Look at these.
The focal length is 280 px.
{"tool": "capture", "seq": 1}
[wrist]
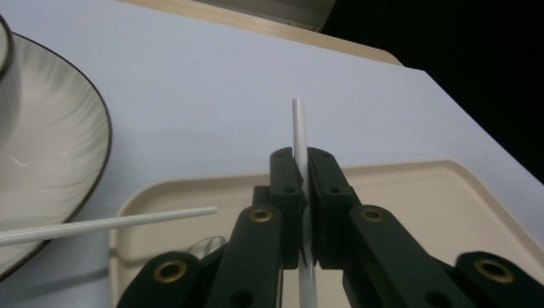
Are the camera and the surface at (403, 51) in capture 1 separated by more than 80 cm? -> yes
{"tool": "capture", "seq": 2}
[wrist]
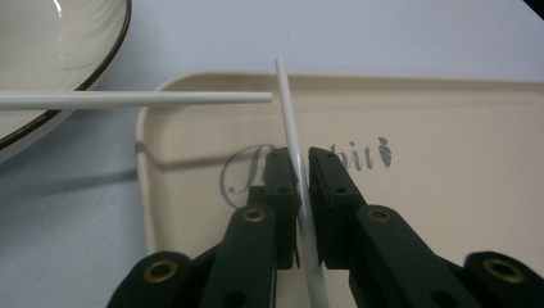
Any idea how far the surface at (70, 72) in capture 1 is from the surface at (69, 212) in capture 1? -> 10 cm
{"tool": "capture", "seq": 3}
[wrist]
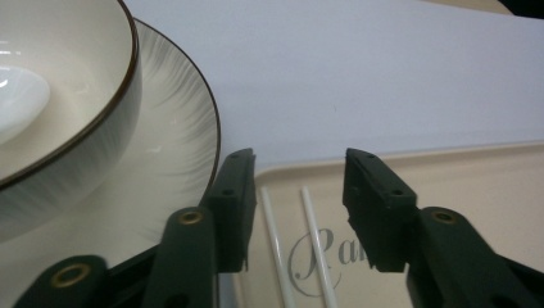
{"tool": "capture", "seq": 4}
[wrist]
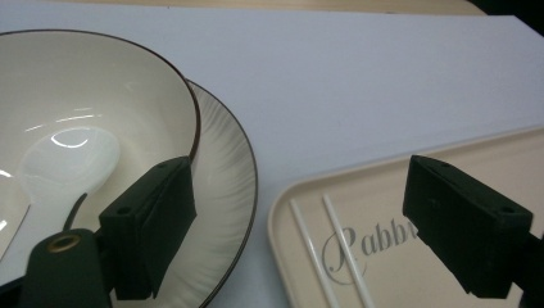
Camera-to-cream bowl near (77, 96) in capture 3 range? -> 15 cm
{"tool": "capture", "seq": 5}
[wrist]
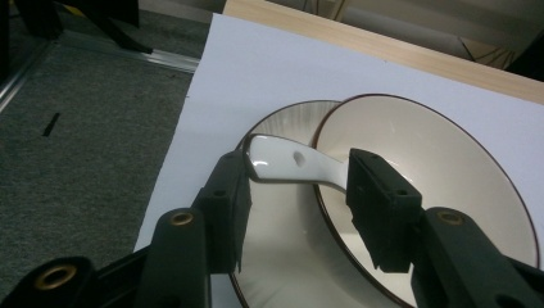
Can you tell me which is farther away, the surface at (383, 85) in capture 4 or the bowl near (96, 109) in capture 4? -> the surface at (383, 85) in capture 4
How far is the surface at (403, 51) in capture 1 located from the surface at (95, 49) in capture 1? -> 131 cm
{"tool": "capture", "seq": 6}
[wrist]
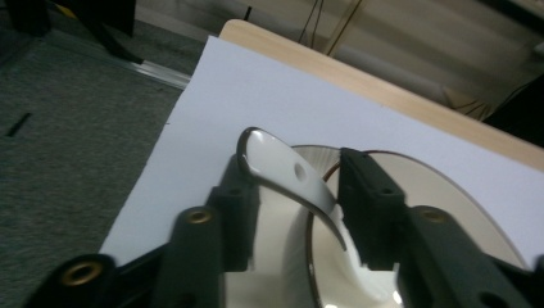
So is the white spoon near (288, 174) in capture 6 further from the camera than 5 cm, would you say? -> yes
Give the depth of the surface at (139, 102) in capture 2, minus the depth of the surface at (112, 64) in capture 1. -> -15 cm
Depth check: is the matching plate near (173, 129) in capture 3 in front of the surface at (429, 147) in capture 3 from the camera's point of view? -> yes
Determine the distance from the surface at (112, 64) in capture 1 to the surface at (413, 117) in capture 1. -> 38 cm
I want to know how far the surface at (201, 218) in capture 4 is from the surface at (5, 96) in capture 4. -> 11 cm
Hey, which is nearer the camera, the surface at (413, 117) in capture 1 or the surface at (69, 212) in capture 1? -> the surface at (69, 212) in capture 1
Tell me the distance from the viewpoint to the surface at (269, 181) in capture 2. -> 8 cm
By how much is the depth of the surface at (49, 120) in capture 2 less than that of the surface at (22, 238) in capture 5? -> 63 cm
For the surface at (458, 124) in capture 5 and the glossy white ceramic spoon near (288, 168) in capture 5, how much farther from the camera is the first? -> 20 cm
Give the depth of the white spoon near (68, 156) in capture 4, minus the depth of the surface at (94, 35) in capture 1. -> -8 cm
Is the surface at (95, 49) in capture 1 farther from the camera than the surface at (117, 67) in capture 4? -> yes
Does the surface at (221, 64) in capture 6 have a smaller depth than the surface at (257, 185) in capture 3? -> no
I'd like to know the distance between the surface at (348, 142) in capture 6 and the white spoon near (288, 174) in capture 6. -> 18 cm
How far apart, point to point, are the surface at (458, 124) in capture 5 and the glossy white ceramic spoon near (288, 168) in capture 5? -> 28 cm
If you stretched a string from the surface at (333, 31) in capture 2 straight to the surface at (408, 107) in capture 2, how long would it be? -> 8 cm
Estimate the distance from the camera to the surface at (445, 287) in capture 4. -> 18 cm
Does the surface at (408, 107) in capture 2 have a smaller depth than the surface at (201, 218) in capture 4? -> no
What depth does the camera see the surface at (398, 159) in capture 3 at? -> 19 cm
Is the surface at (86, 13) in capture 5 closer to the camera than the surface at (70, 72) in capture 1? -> no
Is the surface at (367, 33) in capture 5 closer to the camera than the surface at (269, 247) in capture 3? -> no
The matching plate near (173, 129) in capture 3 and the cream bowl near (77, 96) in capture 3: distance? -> 5 cm
